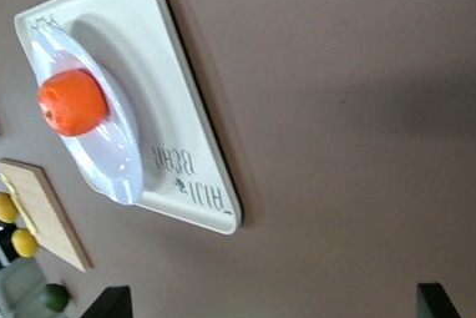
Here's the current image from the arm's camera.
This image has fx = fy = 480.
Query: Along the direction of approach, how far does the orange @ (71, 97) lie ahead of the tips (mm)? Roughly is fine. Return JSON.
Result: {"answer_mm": 362}
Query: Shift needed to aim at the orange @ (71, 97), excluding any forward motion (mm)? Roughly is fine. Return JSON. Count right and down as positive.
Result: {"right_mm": -241, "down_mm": -37}
